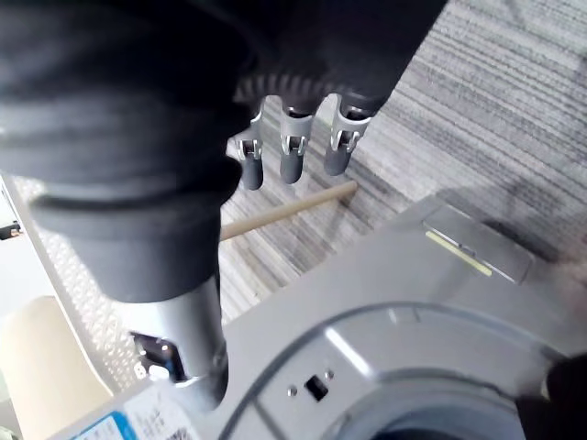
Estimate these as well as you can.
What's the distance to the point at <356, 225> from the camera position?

67.9 cm.

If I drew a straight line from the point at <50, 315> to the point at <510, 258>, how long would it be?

98.4 cm.

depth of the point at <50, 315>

67.2 cm.

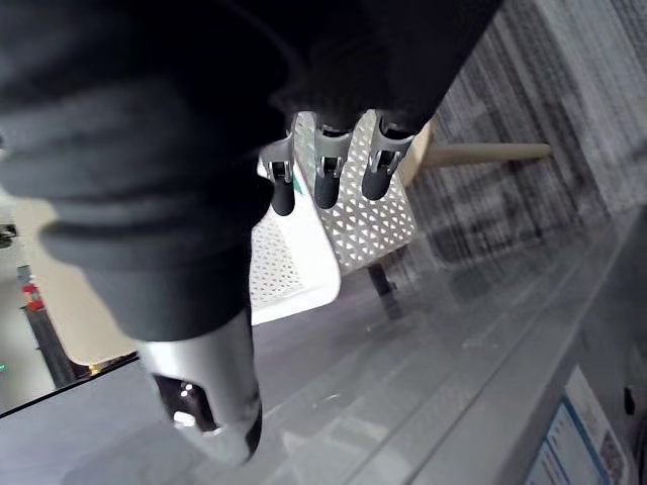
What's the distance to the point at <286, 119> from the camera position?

6.9 cm.

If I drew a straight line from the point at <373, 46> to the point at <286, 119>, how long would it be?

2.3 cm.

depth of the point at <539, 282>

38.9 cm.

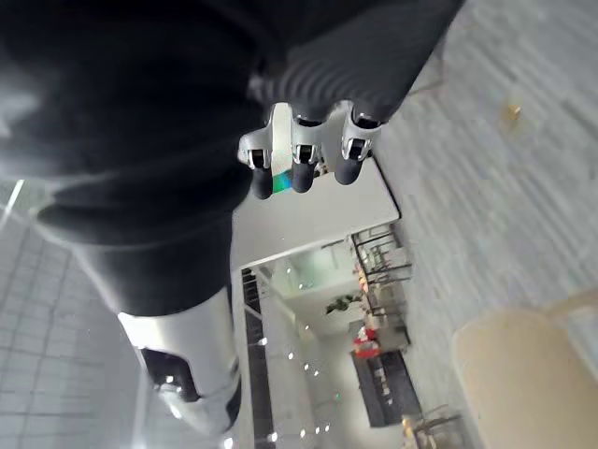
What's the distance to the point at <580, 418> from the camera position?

44.0 cm.

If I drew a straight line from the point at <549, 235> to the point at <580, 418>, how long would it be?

118.5 cm.

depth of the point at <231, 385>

14.3 cm.

